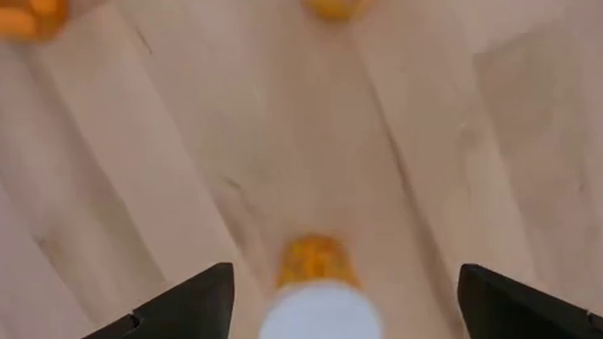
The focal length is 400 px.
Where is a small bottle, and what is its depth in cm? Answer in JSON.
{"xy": [329, 6], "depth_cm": 17.6}
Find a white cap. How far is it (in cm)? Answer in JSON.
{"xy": [320, 334], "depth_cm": 15.1}
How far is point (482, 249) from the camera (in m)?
0.210
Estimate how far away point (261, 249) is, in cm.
20.7
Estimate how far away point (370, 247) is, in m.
0.208
